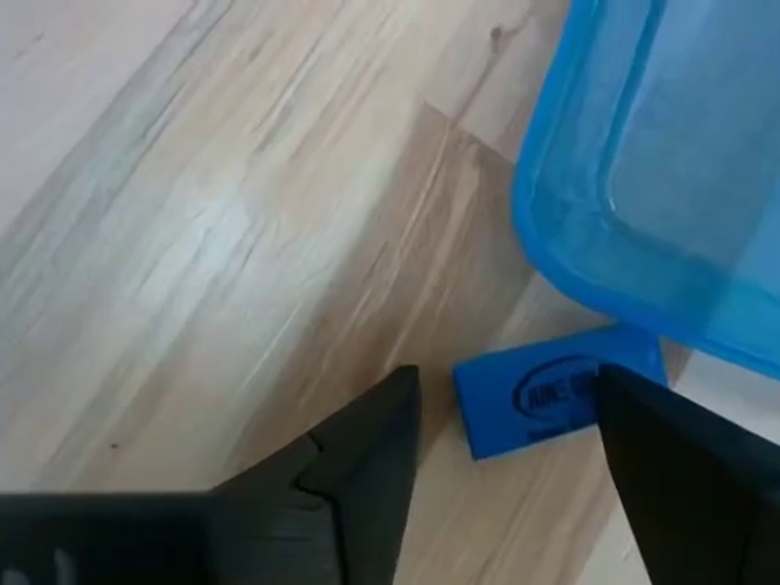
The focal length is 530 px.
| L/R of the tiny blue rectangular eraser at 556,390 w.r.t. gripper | right |
